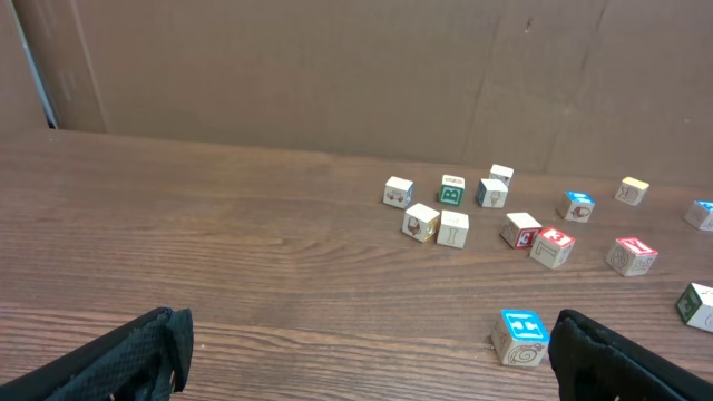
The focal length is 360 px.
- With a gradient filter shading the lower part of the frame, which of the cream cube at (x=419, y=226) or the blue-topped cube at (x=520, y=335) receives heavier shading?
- The blue-topped cube
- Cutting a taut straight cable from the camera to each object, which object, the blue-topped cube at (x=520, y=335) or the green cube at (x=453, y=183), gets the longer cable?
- The green cube
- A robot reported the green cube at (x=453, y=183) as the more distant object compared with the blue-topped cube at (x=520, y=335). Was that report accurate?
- Yes
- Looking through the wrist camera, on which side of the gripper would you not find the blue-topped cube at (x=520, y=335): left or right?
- Left
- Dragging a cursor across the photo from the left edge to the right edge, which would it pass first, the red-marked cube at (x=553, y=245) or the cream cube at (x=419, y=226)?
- The cream cube
